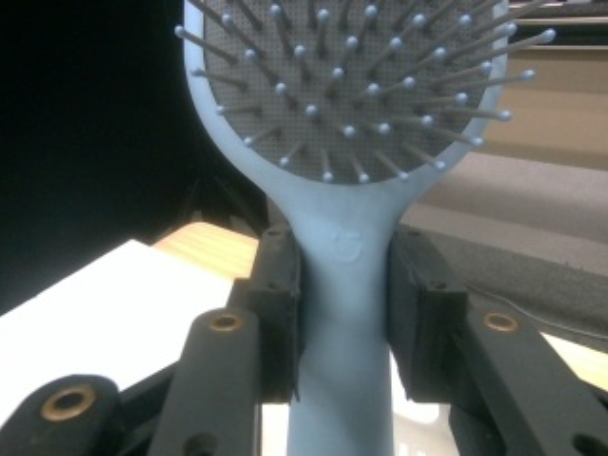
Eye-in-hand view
If I drew a straight line from the spot at pixel [536, 137] to the handle seen at [342, 285], how long would it be?
[1] 157 centimeters
[2] 310 centimeters
Answer:
1
Depth to the handle seen at [342, 285], please.
[1] 9 centimeters
[2] 3 centimeters
[3] 17 centimeters
[4] 5 centimeters
Answer:
1
How do the spot at pixel [563, 95] and the spot at pixel [94, 276] compare, which is closer to the camera?
[1] the spot at pixel [563, 95]
[2] the spot at pixel [94, 276]
Answer:
2
Depth of the spot at pixel [565, 69] from the viewer?
[1] 518 centimeters
[2] 126 centimeters
[3] 62 centimeters
[4] 256 centimeters
Answer:
2
How far back from the lens is the spot at pixel [536, 137]?
[1] 83 centimeters
[2] 141 centimeters
Answer:
2
